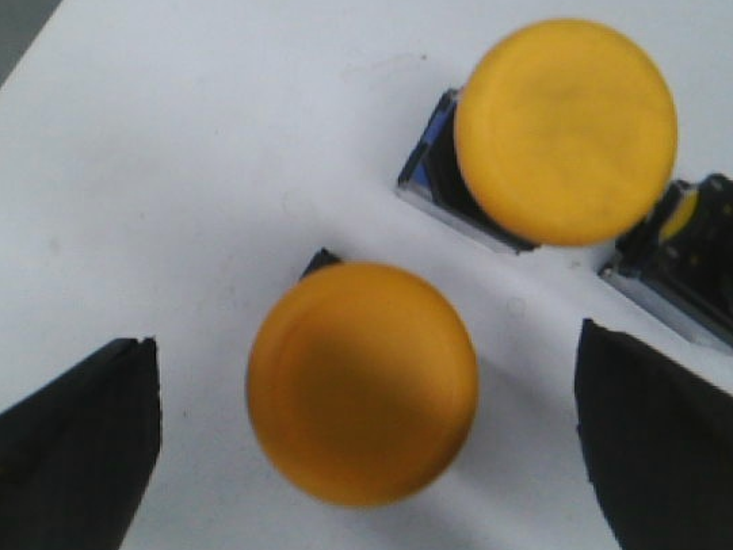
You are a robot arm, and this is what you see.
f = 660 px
straight-line distance the spot at pixel (241, 140) to the spot at pixel (431, 2) (m): 0.067
which nearer the spot at pixel (598, 381) or the spot at pixel (346, 76): spot at pixel (598, 381)
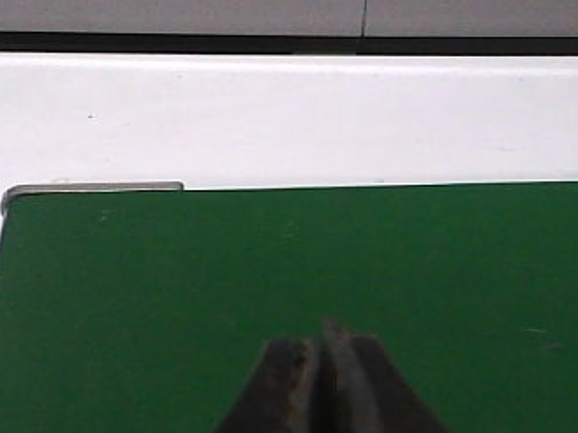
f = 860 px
straight-line distance the spot at pixel (127, 391) to the spot at pixel (163, 44) (m): 0.307
which nearer the spot at pixel (303, 247) or the spot at pixel (362, 55): spot at pixel (303, 247)
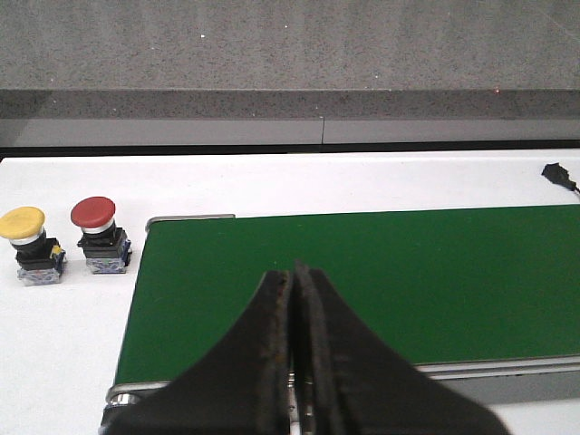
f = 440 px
straight-line distance the spot at pixel (1, 140) to the spot at pixel (148, 205) (m): 0.226
which nearer the spot at pixel (29, 403) or the spot at pixel (312, 198): spot at pixel (29, 403)
